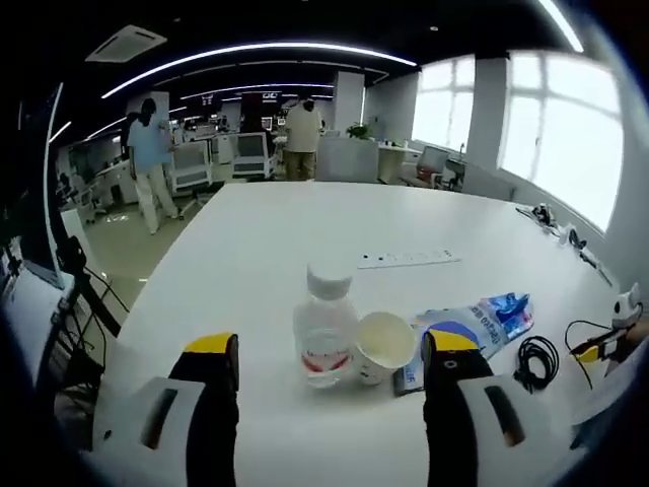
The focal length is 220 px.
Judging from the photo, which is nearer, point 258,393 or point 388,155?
point 258,393

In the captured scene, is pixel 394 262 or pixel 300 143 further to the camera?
pixel 300 143

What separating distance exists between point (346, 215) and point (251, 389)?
530 mm

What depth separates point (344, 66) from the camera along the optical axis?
13.439 ft

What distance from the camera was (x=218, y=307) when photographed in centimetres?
30.5

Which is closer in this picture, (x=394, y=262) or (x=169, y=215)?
(x=394, y=262)

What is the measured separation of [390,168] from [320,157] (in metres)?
2.043

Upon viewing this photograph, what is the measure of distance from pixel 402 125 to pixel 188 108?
4.498 metres

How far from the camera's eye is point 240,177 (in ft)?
7.603

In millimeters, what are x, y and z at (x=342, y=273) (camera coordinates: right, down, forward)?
(7, 21, 140)

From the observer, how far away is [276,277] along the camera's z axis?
38.5cm

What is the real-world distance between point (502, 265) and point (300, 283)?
549 mm

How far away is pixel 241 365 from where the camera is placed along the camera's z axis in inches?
8.94

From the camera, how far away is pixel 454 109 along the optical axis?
264.7 centimetres

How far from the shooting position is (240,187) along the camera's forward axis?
2.739 feet

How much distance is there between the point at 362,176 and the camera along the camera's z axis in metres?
1.622

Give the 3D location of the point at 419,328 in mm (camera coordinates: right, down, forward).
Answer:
(131, 131, 284)
